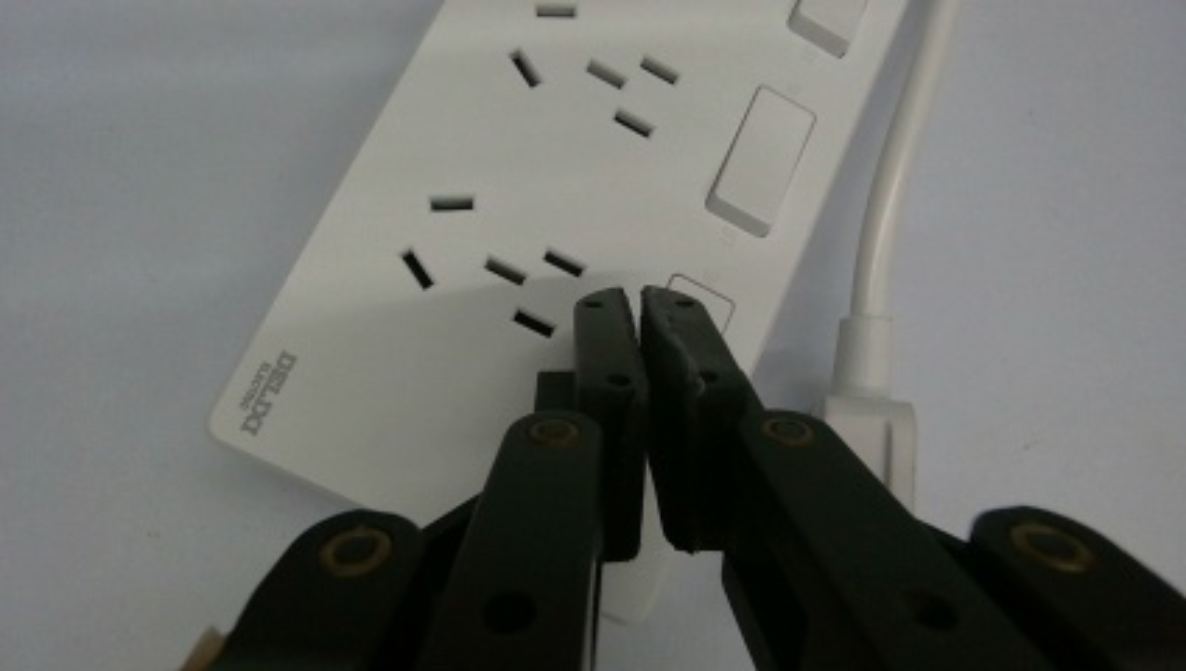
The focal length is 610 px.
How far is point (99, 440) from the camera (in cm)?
11.9
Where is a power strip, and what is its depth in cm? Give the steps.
Location: (608, 143)
Edges: (379, 120), (767, 331)
Size in the image = sqrt((767 - 379)**2 + (331 - 120)**2) = 442 px
Physical size ~ 8.3 cm
Depth = focal length * physical size / size in the image = 610 * 8.3 / 442 = 11.5 cm
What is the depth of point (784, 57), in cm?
12.6
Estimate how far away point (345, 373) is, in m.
0.105
